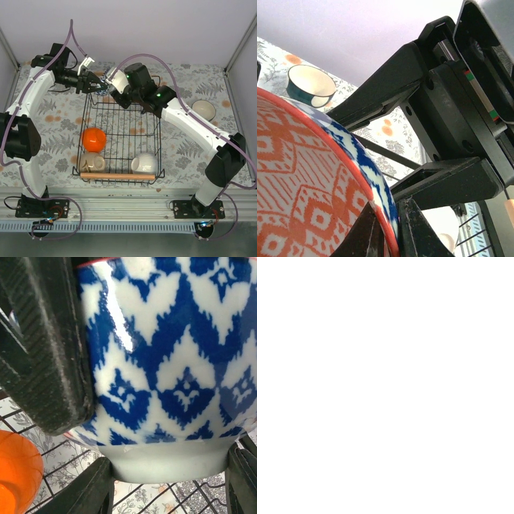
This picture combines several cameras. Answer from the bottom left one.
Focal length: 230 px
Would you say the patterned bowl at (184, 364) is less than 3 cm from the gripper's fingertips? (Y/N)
N
